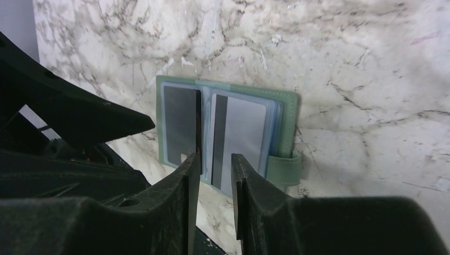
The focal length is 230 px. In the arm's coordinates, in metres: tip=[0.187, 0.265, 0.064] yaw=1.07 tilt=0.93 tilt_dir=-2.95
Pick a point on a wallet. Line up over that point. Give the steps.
Wallet: pixel (221, 119)
Spot straight below the gripper: (251, 144)
Error right in the picture ≈ -0.031 m
Error up in the picture ≈ 0.016 m
Picture right, in the arm's axes = (cos(yaw), sin(yaw)) = (cos(1.07), sin(1.07)) = (0.480, 0.877)
Picture up, in the arm's axes = (-sin(yaw), cos(yaw)) = (-0.877, 0.480)
Move = error right * picture right + error up * picture up = -0.031 * (0.480, 0.877) + 0.016 * (-0.877, 0.480) = (-0.029, -0.020) m
Target = tip + move = (0.187, 0.265) + (-0.029, -0.020) = (0.158, 0.245) m
Distance to move = sqrt((-0.029)^2 + (-0.020)^2) = 0.035 m
Lined up before moving (within 0.02 m)? 0.035 >= 0.02, so no
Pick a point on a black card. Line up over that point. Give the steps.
Black card: pixel (182, 98)
Spot straight below the gripper: (251, 144)
Error right in the picture ≈ -0.082 m
Error up in the picture ≈ 0.031 m
Picture right, in the arm's axes = (cos(yaw), sin(yaw)) = (cos(1.07), sin(1.07)) = (0.480, 0.877)
Picture up, in the arm's axes = (-sin(yaw), cos(yaw)) = (-0.877, 0.480)
Move = error right * picture right + error up * picture up = -0.082 * (0.480, 0.877) + 0.031 * (-0.877, 0.480) = (-0.067, -0.057) m
Target = tip + move = (0.187, 0.265) + (-0.067, -0.057) = (0.120, 0.208) m
Distance to move = sqrt((-0.067)^2 + (-0.057)^2) = 0.088 m
Lined up before moving (within 0.02 m)? 0.088 >= 0.02, so no
